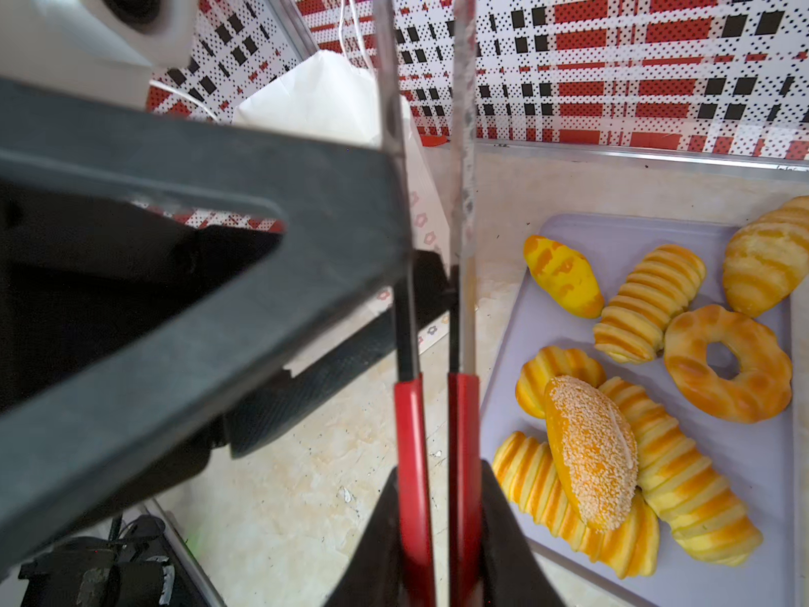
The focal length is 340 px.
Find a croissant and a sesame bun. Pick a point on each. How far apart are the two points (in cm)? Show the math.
Croissant: at (688, 494), depth ≈ 26.1 cm
Sesame bun: at (590, 433), depth ≈ 26.4 cm
Offset in the image plane ≈ 8.6 cm
Depth offset = 26.4 - 26.1 = 0.3 cm
Straight-line distance = √(offset in the image plane² + depth offset²) = √(8.6² + 0.3²) = 8.6 cm
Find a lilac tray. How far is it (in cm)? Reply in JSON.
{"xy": [752, 451], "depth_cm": 29.9}
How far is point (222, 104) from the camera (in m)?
0.611
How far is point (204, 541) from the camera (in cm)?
42.9
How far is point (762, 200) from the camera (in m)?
0.414
